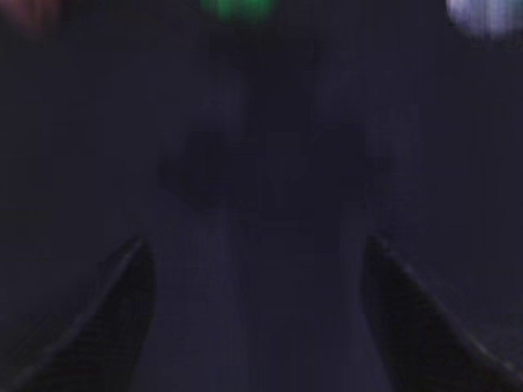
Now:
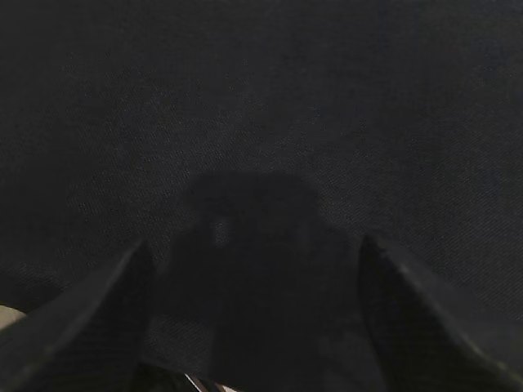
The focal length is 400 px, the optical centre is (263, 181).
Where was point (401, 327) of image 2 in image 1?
on the gripper
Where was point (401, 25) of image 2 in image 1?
[487, 197]
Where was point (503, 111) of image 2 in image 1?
out of view
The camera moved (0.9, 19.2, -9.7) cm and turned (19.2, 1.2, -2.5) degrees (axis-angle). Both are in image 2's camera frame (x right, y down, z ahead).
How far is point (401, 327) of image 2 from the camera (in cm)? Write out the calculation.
Match in image 1: it moves with the camera, so can't triangulate
Depth by eye: about 9.3 cm
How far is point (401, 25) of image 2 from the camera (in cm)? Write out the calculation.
Match in image 1: (487, 197)
Lens distortion: small
With the camera's turn undone = (487, 197) rotated by (-19.2, -1.2, 2.5) degrees = (489, 348)
Shift in y = 348 - 25 = 323 px
Pixels from centre = 348 - 181 = 167 px
Depth = (focal length * move down - pixels from centre * move ahead) / shift = (400 * 19.2 - 167 * (-9.7)) / 323 = (7680 - (-1619.9)) / 323 = 9299.9 / 323 = 28.8 cm
